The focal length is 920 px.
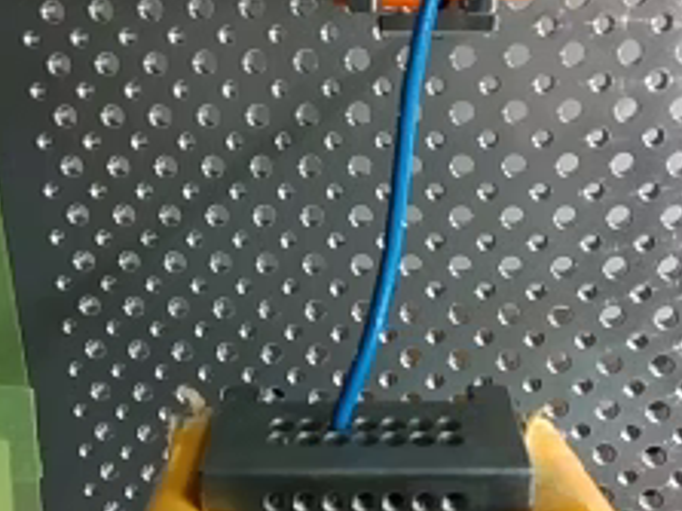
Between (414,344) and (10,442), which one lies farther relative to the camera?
(10,442)

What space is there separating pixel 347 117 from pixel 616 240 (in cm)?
11.4

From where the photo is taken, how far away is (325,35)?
1.168 ft

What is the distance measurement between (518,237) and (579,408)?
0.077 metres

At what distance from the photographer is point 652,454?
378 mm

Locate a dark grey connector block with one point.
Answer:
[365,463]

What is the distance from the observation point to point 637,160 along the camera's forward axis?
1.142ft

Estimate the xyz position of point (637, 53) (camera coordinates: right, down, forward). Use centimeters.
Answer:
(10.8, -7.3, 34.0)

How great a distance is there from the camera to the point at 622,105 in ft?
1.135

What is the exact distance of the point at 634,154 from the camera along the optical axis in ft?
1.140

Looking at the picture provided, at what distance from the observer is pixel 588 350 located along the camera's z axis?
368 mm

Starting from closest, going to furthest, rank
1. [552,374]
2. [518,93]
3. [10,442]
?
[518,93] → [552,374] → [10,442]

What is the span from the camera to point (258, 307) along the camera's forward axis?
0.387 m

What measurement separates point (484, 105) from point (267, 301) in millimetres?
119

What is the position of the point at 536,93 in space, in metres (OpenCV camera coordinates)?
(0.073, -0.060, 0.348)

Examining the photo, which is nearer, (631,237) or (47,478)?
(631,237)

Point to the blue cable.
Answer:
(399, 194)

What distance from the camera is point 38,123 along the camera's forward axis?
383 millimetres

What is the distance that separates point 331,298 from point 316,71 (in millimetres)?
90
